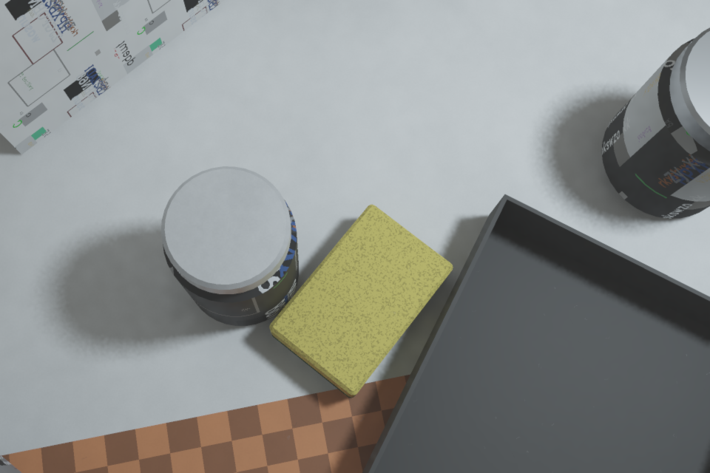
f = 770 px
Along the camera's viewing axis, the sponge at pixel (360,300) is 422 mm out.
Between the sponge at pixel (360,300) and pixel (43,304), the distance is 181 mm.
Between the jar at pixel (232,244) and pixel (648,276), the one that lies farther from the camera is pixel (648,276).
